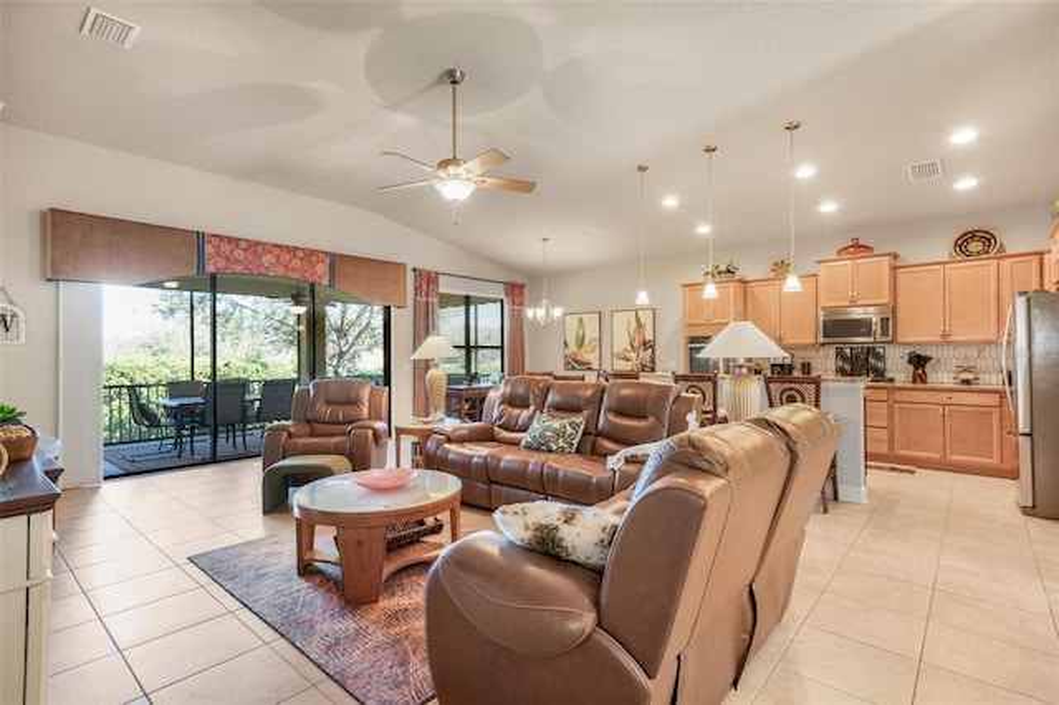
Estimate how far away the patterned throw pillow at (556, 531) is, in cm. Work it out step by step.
Edge pixels: (494, 511), (610, 547)
Physical size ≈ 36.9 cm
Apparent size = √((610 - 494)² + (547 - 511)²) = 121 px
Focal length ≈ 500 px
Distance from the camera = focal length · physical size / apparent size = 500 · 36.9 / 121 = 152.5 cm
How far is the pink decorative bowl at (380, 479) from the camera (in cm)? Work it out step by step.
Edge pixels: (352, 477), (414, 477)
Physical size ≈ 37.0 cm
Apparent size = 414 - 352 = 62 px
Distance from the camera = focal length · physical size / apparent size = 500 · 37.0 / 62 = 298.4 cm
